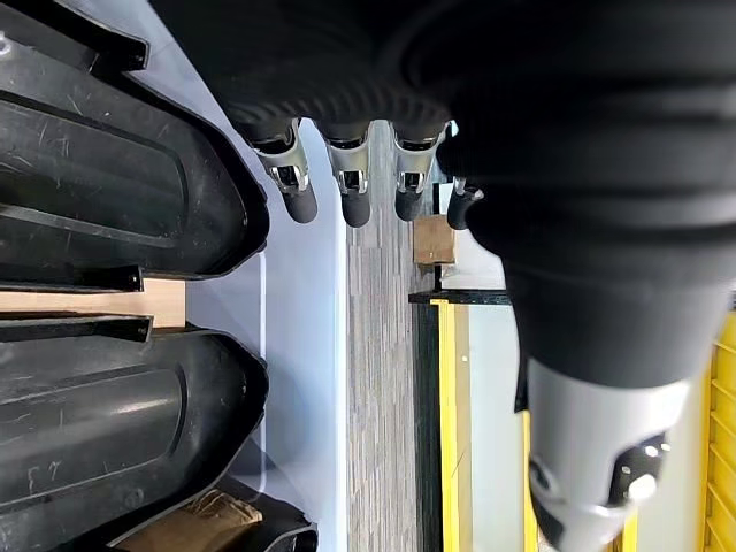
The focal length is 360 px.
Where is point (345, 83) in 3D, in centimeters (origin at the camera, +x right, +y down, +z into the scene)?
(-0.6, -4.3, 7.3)

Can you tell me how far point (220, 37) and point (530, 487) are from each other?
0.107 meters

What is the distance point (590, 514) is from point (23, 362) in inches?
10.07

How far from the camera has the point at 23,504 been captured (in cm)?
18.9

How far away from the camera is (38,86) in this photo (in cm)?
18.9

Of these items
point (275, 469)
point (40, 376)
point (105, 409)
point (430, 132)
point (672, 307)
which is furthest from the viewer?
point (275, 469)

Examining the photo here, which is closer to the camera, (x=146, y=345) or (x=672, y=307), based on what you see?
(x=672, y=307)

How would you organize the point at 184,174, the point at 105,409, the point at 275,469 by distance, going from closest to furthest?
1. the point at 105,409
2. the point at 184,174
3. the point at 275,469

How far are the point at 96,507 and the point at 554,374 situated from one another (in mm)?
282

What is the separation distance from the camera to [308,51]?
6.7 cm

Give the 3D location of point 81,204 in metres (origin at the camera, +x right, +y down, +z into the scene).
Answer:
(-0.174, -0.055, 0.213)

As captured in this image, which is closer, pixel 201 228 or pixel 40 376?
pixel 40 376

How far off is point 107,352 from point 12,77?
154 millimetres

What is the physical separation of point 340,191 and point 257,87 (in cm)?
8.1

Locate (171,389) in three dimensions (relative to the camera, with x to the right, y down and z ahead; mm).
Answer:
(-149, 68, 263)

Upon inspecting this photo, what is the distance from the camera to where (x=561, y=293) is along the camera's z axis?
57mm

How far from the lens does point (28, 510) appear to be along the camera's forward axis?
19.0cm

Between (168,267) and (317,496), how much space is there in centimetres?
24.2

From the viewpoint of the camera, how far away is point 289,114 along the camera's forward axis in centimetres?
9.0

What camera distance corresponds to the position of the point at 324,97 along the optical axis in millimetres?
79

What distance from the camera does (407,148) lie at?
134 mm

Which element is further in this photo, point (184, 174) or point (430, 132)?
point (184, 174)

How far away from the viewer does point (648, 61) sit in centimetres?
4.1
